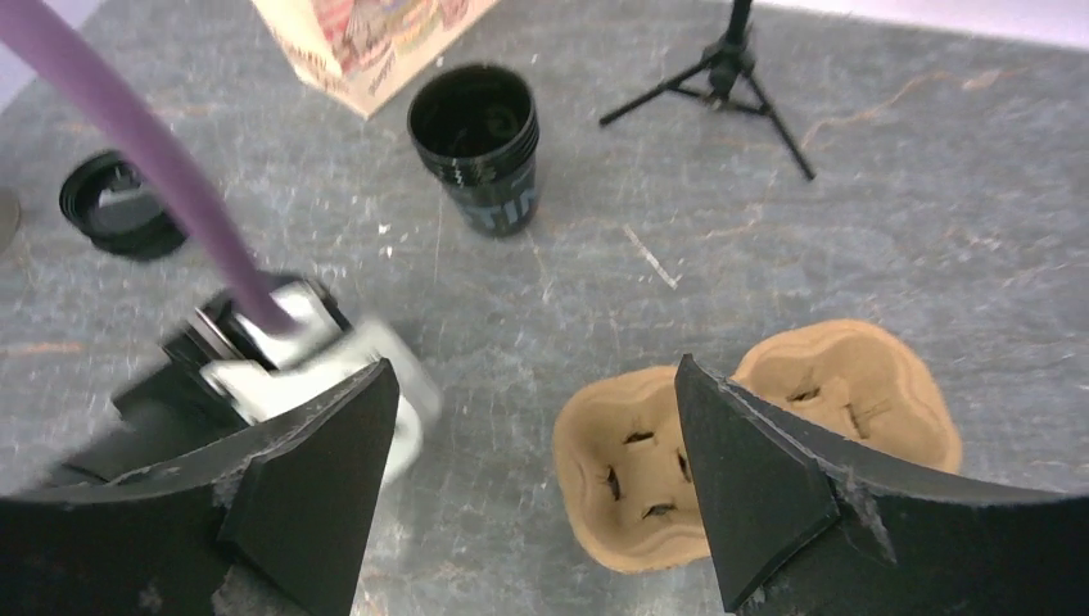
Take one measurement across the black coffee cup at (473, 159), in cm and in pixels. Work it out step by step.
True size ≈ 11.9 cm
Edge pixels: (473, 64), (473, 227)
Apparent size = 227 − 64 = 163 px
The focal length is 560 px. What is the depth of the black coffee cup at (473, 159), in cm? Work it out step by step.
Depth = focal length × true size ÷ apparent size = 560 × 11.9 ÷ 163 = 40.9 cm
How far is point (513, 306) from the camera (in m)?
0.444
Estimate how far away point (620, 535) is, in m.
0.301
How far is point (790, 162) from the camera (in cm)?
47.3
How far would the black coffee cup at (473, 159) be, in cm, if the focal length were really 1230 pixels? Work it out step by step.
Depth = focal length × true size ÷ apparent size = 1230 × 11.9 ÷ 163 = 89.8 cm
